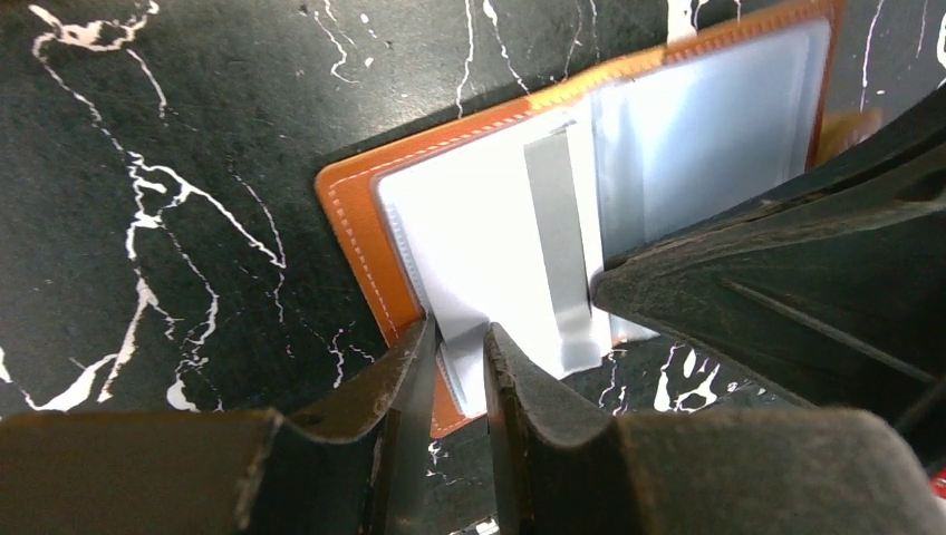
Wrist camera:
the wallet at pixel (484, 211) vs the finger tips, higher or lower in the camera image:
Higher.
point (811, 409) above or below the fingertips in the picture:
Below.
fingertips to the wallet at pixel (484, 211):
0.039 m.
